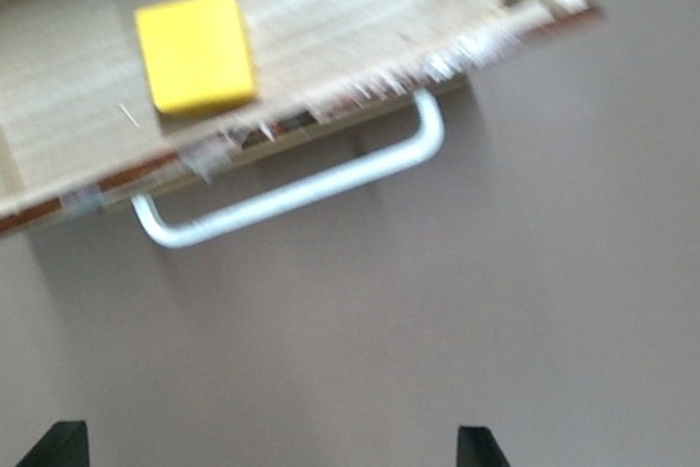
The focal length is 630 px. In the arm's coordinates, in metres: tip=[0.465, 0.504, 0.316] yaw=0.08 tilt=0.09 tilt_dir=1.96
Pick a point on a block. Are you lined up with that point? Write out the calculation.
Block: at (195, 47)
Spot straight below the gripper: (314, 279)
Gap right in the picture ≈ -0.052 m
Gap up in the picture ≈ 0.139 m
Picture right, in the arm's axes = (cos(yaw), sin(yaw)) = (cos(0.08), sin(0.08)) = (0.997, 0.080)
Picture up, in the arm's axes = (-sin(yaw), cos(yaw)) = (-0.080, 0.997)
Move = gap right × picture right + gap up × picture up = -0.052 × (0.997, 0.080) + 0.139 × (-0.080, 0.997) = (-0.063, 0.134) m
New position = tip + move = (0.465, 0.504) + (-0.063, 0.134) = (0.402, 0.638) m
Length of the move = √((-0.063)² + 0.134²) = 0.148 m
Lined up (within 0.02 m)? 0.148 ≥ 0.02, so no
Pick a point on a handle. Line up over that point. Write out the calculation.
Handle: at (404, 154)
Spot straight below the gripper: (314, 279)
Gap right in the picture ≈ 0.054 m
Gap up in the picture ≈ 0.086 m
Picture right, in the arm's axes = (cos(yaw), sin(yaw)) = (cos(0.08), sin(0.08)) = (0.997, 0.080)
Picture up, in the arm's axes = (-sin(yaw), cos(yaw)) = (-0.080, 0.997)
Move = gap right × picture right + gap up × picture up = 0.054 × (0.997, 0.080) + 0.086 × (-0.080, 0.997) = (0.047, 0.090) m
New position = tip + move = (0.465, 0.504) + (0.047, 0.090) = (0.512, 0.594) m
Length of the move = √(0.047² + 0.090²) = 0.102 m
Lined up before moving (within 0.02 m)? 0.102 ≥ 0.02, so no
